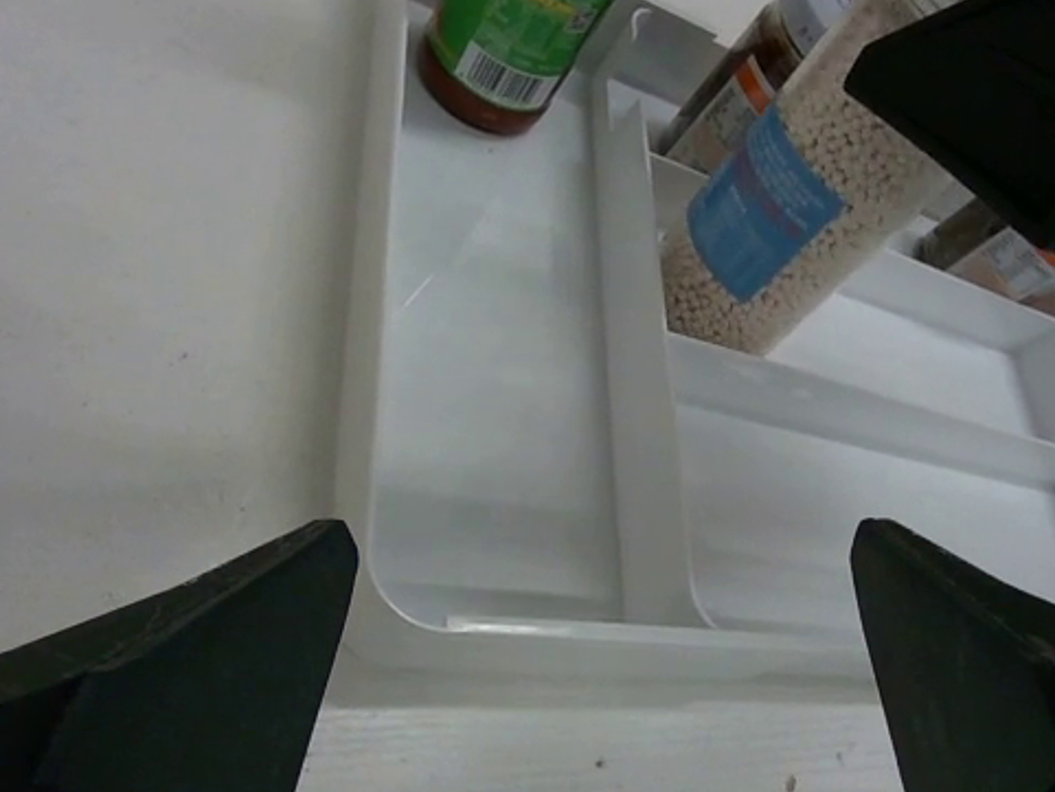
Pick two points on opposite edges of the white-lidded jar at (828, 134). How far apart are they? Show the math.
Real size ≈ 5.5 cm
Edges: (779, 95), (920, 207)
Size in the image = √((920 - 779)² + (207 - 95)²) = 180 px
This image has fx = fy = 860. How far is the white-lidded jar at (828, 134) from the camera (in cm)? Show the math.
Distance from the camera = focal length × real size / size in the image = 860 × 5.5 / 180 = 26.3 cm
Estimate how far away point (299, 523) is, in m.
0.231
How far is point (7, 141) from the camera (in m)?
0.233
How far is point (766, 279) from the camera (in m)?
0.275
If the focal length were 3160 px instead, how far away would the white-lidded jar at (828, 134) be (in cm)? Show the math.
Distance from the camera = focal length × real size / size in the image = 3160 × 5.5 / 180 = 96.6 cm
